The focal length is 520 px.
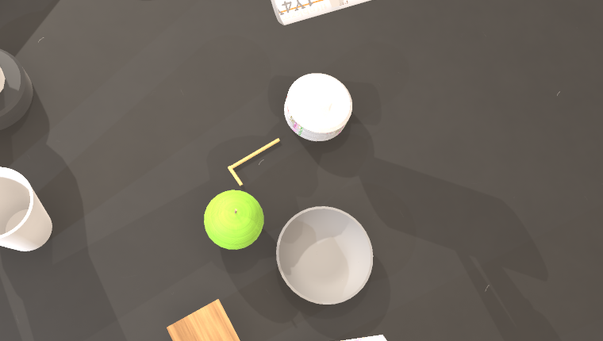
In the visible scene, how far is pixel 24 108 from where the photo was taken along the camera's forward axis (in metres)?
0.613

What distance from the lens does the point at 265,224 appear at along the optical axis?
62.5cm

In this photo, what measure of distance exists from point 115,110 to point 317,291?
33.3 centimetres

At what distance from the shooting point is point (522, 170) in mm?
712

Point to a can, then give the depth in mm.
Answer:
[317,107], 652 mm

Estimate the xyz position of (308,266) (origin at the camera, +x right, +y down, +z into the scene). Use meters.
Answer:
(0.008, 0.114, 0.612)

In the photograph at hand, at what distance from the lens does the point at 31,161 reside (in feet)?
1.979

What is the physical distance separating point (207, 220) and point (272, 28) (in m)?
0.302

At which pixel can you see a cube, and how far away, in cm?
(205,337), 51.5 cm

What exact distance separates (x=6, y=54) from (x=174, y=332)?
0.384 metres

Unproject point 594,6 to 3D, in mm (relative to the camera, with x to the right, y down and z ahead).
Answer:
(471, -263, 840)

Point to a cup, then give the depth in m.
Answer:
(2, 210), 0.554 m

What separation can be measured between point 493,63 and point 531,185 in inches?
7.55

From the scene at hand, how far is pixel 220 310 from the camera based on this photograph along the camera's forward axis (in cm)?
52.7

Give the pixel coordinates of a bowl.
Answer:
(324, 255)

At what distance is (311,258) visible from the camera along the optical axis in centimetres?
61.6

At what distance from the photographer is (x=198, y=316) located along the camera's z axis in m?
0.521

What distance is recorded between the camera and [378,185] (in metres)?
0.668
